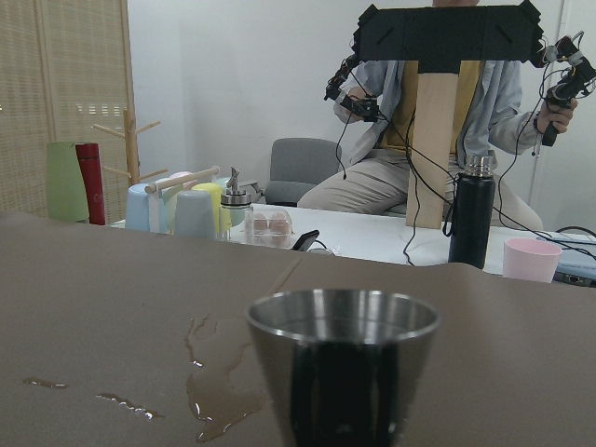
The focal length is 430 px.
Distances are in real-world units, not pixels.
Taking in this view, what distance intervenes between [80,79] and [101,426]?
1.650 m

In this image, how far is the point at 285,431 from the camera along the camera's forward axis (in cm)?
24.8

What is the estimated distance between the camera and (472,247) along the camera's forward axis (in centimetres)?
85.1

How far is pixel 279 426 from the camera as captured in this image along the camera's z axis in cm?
29.0

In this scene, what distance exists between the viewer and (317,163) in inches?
94.19

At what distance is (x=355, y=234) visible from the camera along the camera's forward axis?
109.1cm

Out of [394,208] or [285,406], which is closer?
[285,406]

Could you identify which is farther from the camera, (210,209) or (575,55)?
(575,55)

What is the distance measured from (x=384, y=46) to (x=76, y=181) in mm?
783

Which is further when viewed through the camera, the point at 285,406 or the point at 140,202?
the point at 140,202

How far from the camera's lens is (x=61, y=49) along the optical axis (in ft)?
5.010

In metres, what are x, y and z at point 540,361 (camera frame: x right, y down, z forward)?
(0.209, 0.117, 0.373)

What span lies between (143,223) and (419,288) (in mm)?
481

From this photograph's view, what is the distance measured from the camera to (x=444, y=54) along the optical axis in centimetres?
105.2

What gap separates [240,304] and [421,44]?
34.51 inches

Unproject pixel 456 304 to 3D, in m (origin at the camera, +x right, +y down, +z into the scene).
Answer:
(0.175, 0.086, 0.478)

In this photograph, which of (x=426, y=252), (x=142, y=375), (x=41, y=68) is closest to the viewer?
(x=142, y=375)

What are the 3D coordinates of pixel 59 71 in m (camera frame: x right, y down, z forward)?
(-0.848, -0.548, 1.529)

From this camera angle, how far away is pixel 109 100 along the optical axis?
1770mm

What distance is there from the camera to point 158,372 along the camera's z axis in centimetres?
34.5

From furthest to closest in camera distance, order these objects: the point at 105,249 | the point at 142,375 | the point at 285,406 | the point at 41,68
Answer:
the point at 41,68 → the point at 105,249 → the point at 142,375 → the point at 285,406

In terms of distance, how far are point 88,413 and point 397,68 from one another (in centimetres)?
145.9

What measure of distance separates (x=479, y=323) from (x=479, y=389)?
0.376 ft
